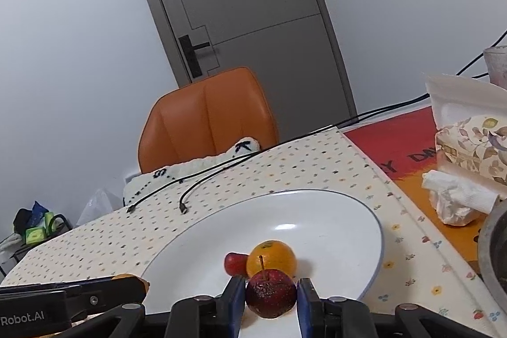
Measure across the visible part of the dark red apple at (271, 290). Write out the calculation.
Real size ≈ 2.1 cm
Opposite edges: (271, 269), (271, 318)
Size in pixels = 318 - 269 = 49 px
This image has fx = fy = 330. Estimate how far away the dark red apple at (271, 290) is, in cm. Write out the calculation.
Distance from the camera = focal length × real size / size in pixels = 330 × 2.1 / 49 = 14.1 cm
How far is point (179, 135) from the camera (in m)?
0.991
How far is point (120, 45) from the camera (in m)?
1.477
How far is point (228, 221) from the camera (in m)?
0.331
